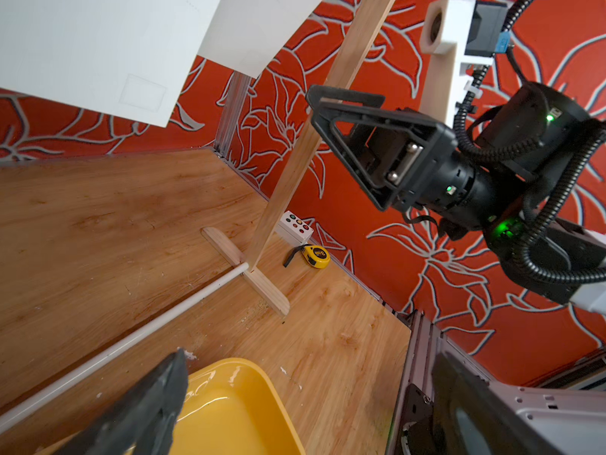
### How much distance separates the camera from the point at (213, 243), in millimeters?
496mm.

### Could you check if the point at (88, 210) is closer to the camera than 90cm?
Yes.

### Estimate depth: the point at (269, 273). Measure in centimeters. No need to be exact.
52cm.

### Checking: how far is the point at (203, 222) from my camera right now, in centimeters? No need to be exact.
53cm.

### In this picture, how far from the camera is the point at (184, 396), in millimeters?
100mm.

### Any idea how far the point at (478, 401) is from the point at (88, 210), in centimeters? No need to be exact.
55cm.

